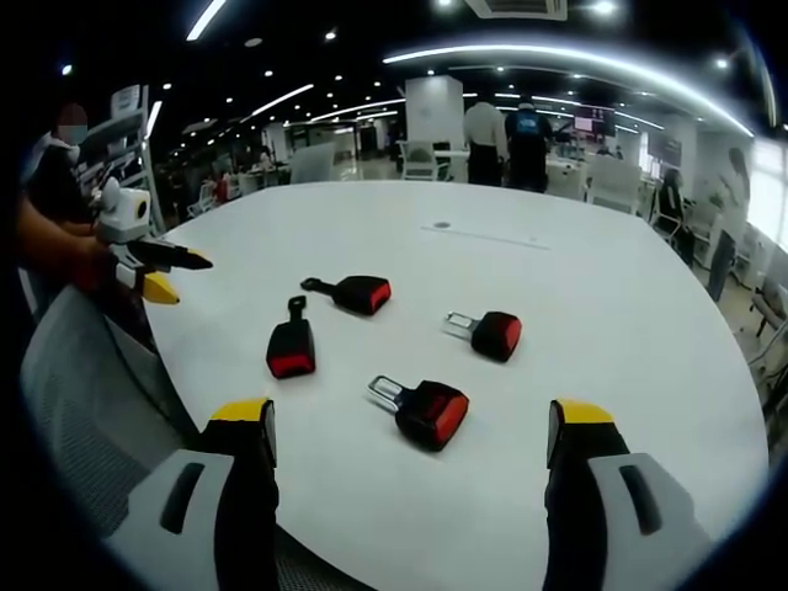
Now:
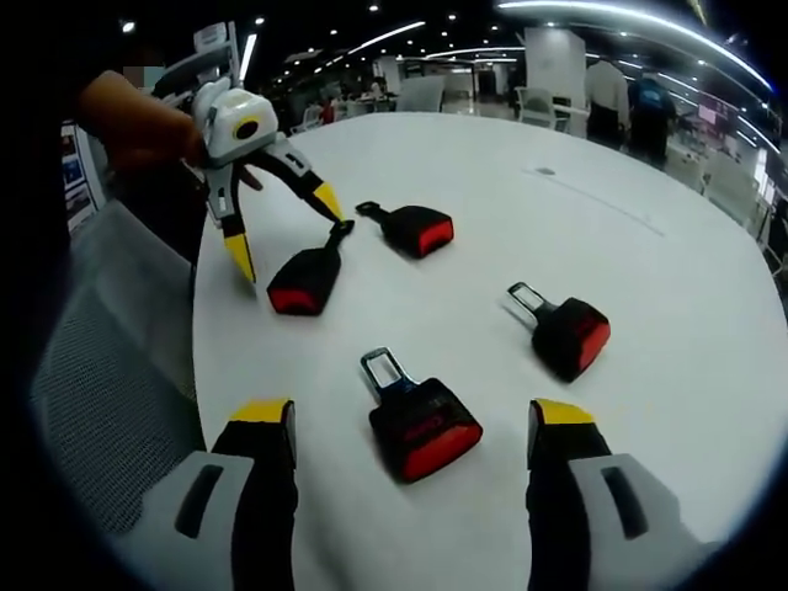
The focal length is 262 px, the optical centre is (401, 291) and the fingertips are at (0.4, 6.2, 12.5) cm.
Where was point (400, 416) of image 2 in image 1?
[414, 408]
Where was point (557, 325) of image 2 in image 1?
[484, 332]
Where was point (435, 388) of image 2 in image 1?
[429, 385]
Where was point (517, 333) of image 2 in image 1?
[459, 344]
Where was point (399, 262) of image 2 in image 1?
[356, 321]
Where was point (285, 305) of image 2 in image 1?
[283, 371]
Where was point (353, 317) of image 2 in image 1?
[341, 366]
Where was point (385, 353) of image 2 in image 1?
[383, 377]
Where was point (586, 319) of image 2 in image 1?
[503, 321]
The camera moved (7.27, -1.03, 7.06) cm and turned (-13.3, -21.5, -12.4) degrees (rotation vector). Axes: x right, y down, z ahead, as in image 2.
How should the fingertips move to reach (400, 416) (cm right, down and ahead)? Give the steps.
Match in image 1: (414, 408)
Lens distortion: small
Corrected for the turn = (414, 408) rotated by (13.3, 21.5, 12.4) degrees = (494, 357)
Parallax in x = 494 − 400 = 94 px
Pixels from centre = 494 − 401 = 93 px
Depth = (focal length × move right − pixels from centre × move ahead) ÷ parallax = (262 × 7.27 − 93 × 7.06) ÷ 94 = (1904.74 − 656.58) ÷ 94 = 1248.16 ÷ 94 = 13.3 cm
Right of the camera ≈ -0.1 cm
Down from the camera ≈ 7.0 cm
From the fingertips = (right, down, depth) − fingertips = (-0.1, 7.0, 13.3) − (0.4, 6.2, 12.5) = (-0.5, 0.8, 0.8) cm
Between the fingers? maybe
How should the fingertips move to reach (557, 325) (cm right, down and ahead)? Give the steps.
Match in image 1: (484, 332)
Lens distortion: too large to triangulate
Estimated depth ≈ 15.5 cm
Right of the camera ≈ 10.6 cm
Down from the camera ≈ 2.4 cm
From the fingertips = (right, down, depth) − fingertips = (10.6, 2.4, 15.5) − (0.4, 6.2, 12.5) = (10.2, -3.8, 3.0) cm
Between the fingers? no
